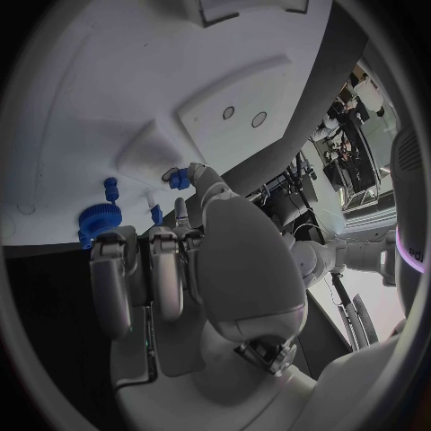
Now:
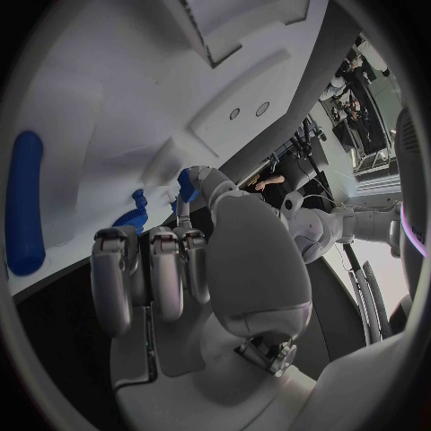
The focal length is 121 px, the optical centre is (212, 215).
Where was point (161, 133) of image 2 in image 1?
[142, 109]
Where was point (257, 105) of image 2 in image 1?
[253, 112]
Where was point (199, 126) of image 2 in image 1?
[187, 112]
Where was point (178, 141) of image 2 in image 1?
[162, 128]
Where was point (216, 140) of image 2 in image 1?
[206, 143]
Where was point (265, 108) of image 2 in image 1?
[262, 119]
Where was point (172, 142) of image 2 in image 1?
[155, 126]
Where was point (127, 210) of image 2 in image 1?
[98, 202]
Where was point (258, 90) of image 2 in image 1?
[255, 92]
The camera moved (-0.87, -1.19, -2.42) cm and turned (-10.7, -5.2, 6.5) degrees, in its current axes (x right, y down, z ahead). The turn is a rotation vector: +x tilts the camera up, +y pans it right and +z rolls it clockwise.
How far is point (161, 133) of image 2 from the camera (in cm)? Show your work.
In image 1: (142, 109)
Lens distortion: too large to triangulate
Depth by eye ≈ 7.8 cm
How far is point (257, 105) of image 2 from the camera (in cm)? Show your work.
In image 1: (253, 112)
Lens distortion: too large to triangulate
Depth by eye ≈ 11.0 cm
